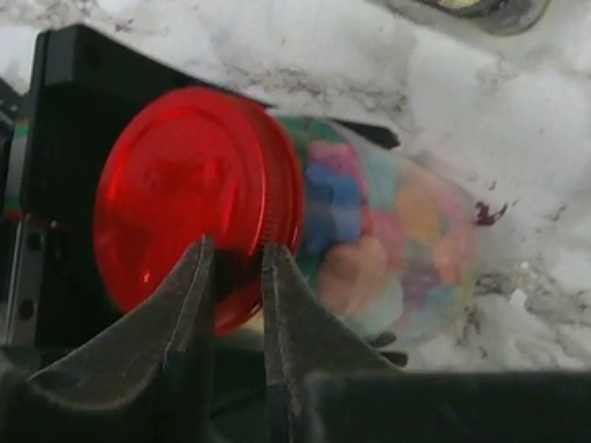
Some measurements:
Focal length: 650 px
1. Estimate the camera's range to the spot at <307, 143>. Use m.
approx. 0.175 metres
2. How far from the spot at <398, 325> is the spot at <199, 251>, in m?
approx. 0.089 metres
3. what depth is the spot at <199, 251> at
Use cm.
approx. 14.1 centimetres
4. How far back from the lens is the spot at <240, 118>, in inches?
approx. 6.0 inches
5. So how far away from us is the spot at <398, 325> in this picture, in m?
approx. 0.207 metres
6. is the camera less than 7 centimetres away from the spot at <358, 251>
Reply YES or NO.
NO
